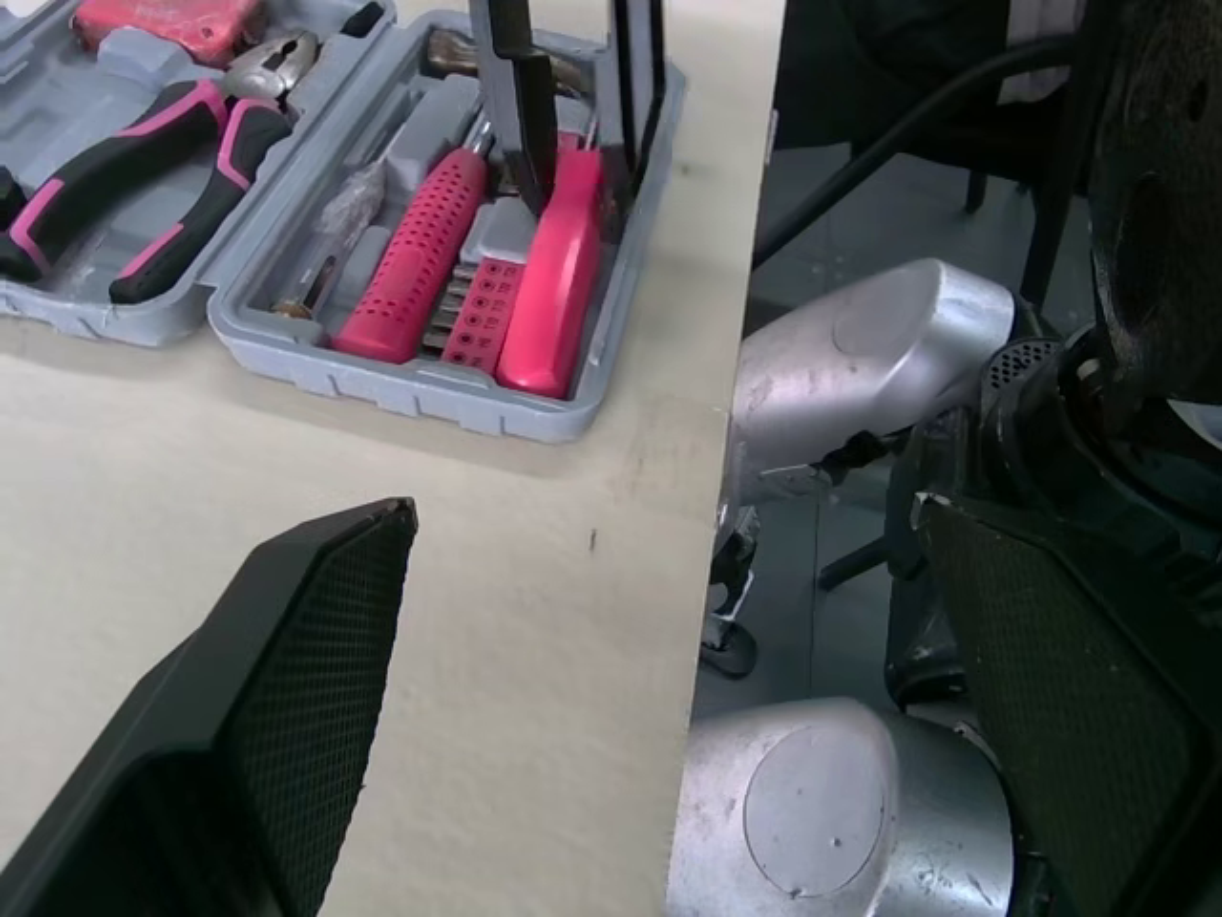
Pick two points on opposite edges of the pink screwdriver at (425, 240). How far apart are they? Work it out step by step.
Actual size ≈ 2.1 cm
Edge pixels: (400, 226), (454, 257)
Apparent size = √((454 - 400)² + (257 - 226)²) = 62 px
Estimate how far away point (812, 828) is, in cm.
23.9
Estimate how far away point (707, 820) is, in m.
0.267
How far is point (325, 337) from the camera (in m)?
0.220
